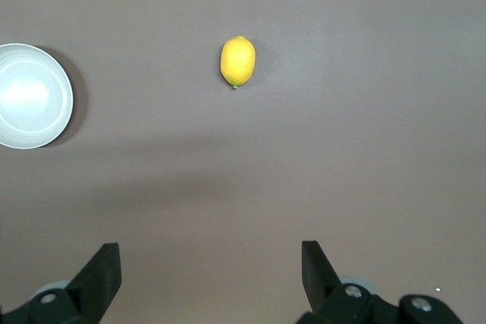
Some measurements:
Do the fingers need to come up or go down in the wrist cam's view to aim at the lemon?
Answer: Up
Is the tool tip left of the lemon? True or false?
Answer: True
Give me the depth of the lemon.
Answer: 534 millimetres
